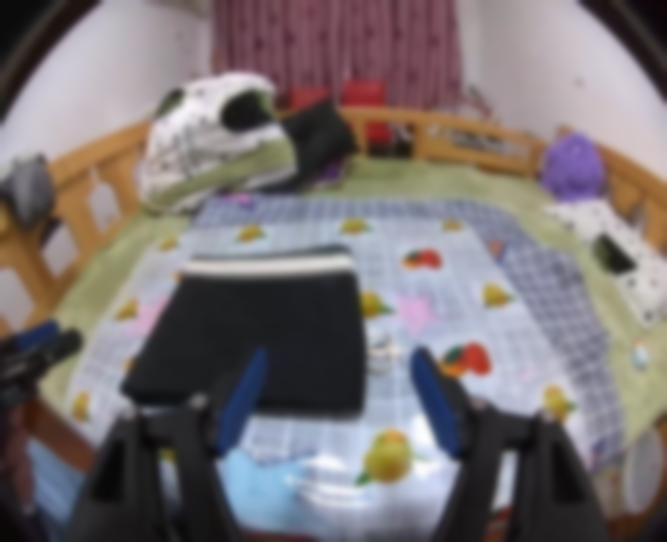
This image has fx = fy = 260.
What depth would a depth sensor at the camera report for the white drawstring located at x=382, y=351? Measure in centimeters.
I'd estimate 34.5 cm.
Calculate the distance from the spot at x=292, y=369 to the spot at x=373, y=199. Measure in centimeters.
Estimated: 58.6 cm.
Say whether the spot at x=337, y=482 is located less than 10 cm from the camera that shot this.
nope
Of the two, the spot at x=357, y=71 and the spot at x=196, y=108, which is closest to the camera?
Looks like the spot at x=196, y=108.
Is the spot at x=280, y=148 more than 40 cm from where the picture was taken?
yep
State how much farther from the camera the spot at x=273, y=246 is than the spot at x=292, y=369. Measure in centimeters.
Estimated 26.6 cm.
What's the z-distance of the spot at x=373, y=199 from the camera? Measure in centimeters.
I'd say 72.7 cm.
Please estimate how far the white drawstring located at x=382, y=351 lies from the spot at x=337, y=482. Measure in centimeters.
About 18.7 cm apart.
